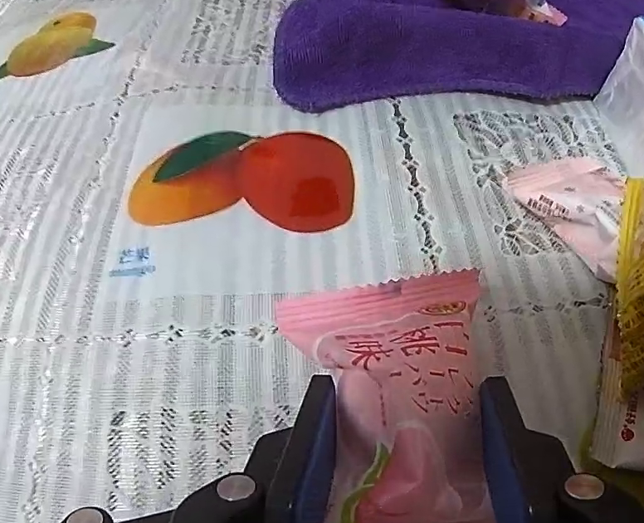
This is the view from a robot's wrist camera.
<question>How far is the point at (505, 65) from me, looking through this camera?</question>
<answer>about 200 mm</answer>
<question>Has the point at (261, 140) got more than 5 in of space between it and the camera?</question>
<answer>yep</answer>
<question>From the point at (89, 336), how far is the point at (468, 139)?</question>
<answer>about 158 mm</answer>
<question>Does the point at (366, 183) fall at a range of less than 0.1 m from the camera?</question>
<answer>nope</answer>
